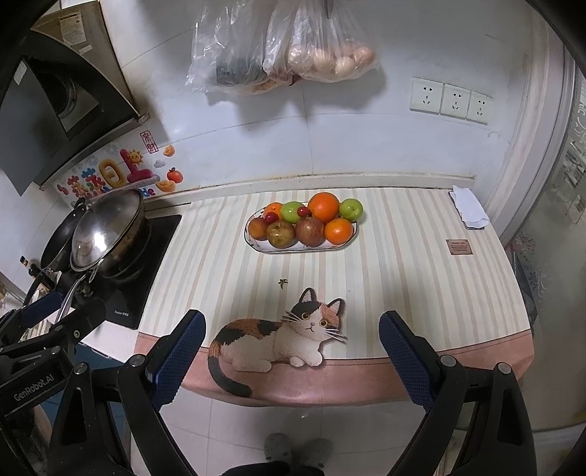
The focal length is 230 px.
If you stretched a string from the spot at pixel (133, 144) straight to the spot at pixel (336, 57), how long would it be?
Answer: 63.3 cm
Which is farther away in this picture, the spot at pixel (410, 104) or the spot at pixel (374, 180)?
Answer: the spot at pixel (374, 180)
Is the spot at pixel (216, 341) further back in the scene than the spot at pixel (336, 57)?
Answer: yes
